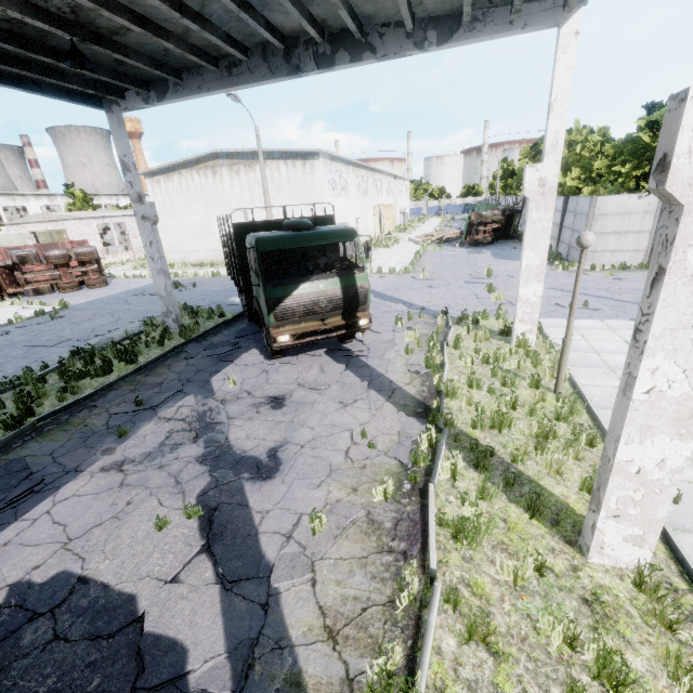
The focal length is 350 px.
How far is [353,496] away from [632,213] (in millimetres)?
21460

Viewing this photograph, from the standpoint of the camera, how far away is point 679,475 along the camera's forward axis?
3.56 metres

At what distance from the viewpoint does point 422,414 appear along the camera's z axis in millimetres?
7441

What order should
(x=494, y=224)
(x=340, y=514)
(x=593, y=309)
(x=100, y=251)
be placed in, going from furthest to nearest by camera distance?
(x=100, y=251)
(x=494, y=224)
(x=593, y=309)
(x=340, y=514)

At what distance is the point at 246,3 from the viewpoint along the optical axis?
7.49 meters

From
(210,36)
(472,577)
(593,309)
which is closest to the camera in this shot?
(472,577)

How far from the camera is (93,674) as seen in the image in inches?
140

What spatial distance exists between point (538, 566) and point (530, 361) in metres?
6.34

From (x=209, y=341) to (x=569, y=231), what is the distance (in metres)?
22.8

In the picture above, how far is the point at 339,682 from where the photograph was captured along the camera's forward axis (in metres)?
3.36

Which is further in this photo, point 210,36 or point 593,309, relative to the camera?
point 593,309

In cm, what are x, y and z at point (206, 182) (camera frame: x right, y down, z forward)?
(-1165, -1363, 2880)

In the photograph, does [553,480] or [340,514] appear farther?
[553,480]

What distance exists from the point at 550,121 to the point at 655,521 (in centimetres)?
857

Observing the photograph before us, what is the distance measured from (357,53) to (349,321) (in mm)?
6758

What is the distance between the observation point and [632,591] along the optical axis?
3.92 metres

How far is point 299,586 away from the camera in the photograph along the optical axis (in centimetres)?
424

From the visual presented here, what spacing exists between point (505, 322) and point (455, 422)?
19.9ft

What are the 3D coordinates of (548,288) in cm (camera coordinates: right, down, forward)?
(940, -270, 1612)

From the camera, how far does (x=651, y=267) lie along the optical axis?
125 inches

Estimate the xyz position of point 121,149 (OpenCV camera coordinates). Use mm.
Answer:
(-7574, -6625, 11680)

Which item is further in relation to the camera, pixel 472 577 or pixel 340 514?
pixel 340 514

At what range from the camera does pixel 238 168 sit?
27562 mm
